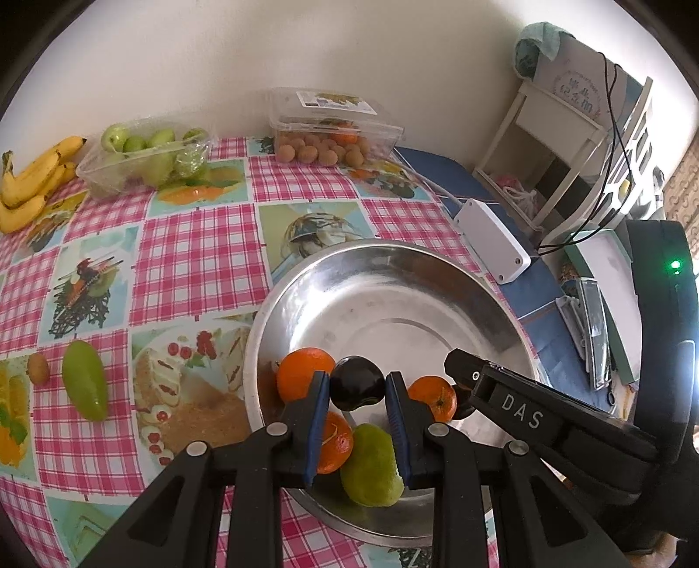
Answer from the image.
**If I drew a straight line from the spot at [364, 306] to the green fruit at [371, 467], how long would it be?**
126 mm

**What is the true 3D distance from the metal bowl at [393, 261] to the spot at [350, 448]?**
156 mm

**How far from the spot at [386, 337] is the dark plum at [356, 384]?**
98 mm

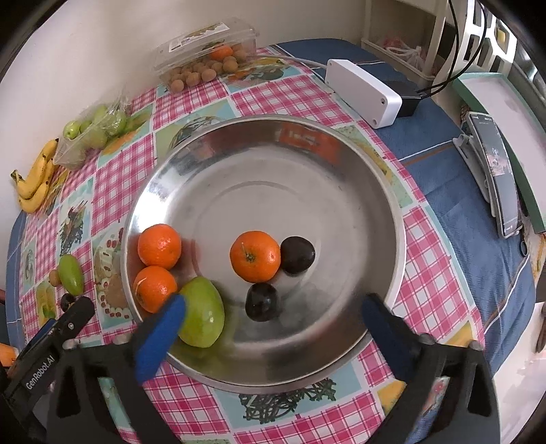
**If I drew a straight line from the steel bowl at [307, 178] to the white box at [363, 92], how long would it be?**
134 mm

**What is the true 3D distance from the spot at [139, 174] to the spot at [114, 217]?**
62 mm

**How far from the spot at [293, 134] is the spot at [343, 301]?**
151 mm

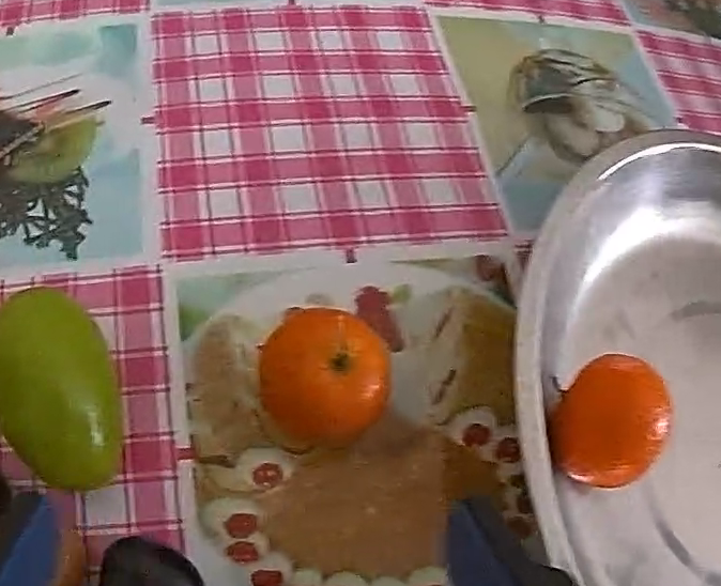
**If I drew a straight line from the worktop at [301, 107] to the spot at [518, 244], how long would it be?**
94 mm

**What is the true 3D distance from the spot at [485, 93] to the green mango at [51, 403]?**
205 mm

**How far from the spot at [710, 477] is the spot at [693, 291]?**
73 mm

